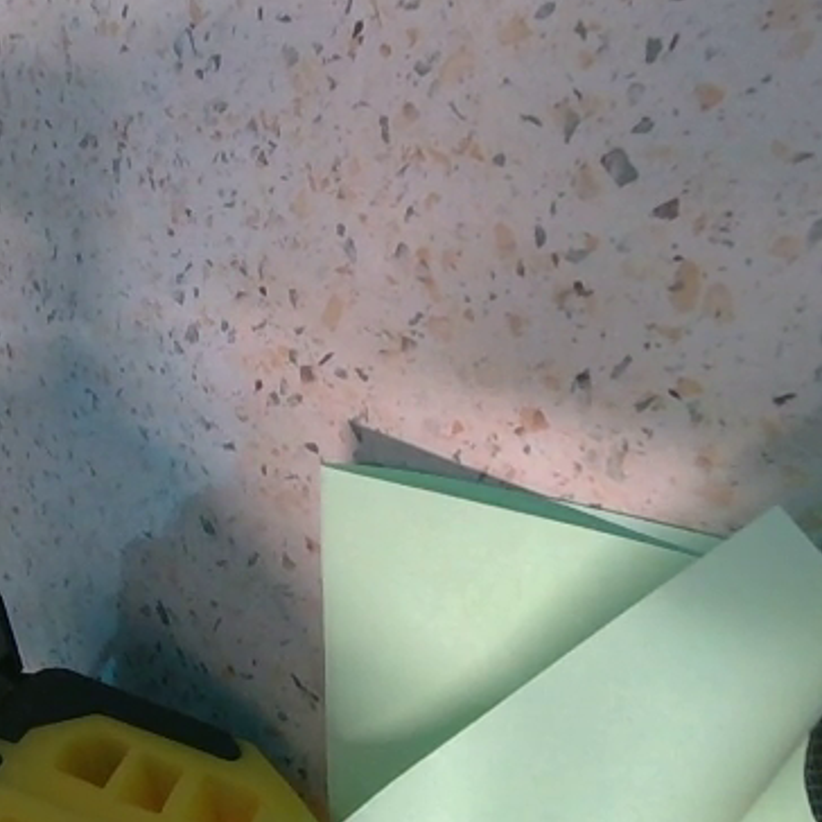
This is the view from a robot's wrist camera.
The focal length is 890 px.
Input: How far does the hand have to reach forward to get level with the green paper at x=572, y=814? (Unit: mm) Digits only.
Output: 5
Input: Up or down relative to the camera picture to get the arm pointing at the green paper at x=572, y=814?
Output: down
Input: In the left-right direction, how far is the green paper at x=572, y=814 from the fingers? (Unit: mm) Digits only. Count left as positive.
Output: -21
